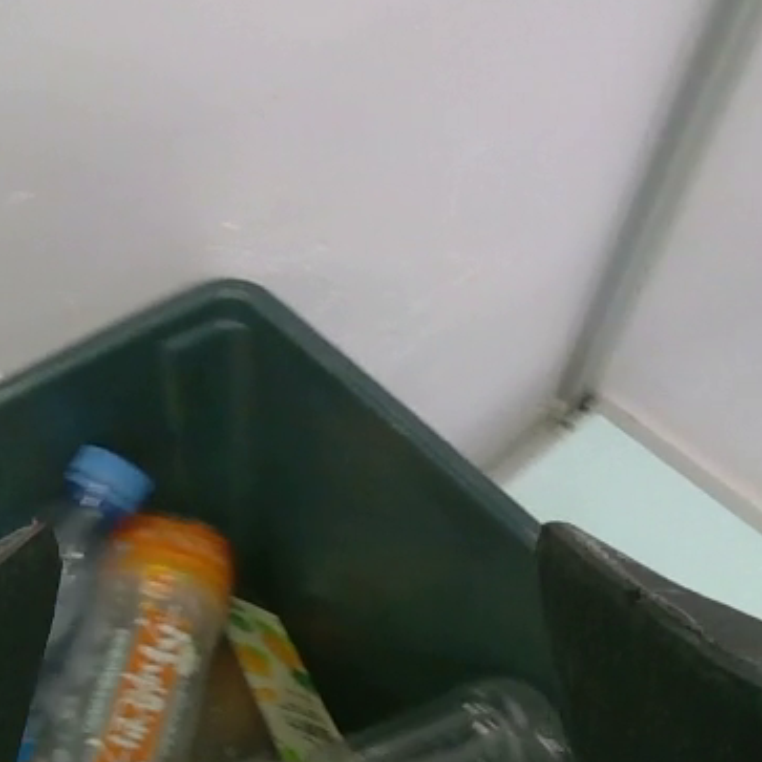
1. In 3D, how far are the fingertips from the orange bottle at (110, 760) in cm?
21.3cm
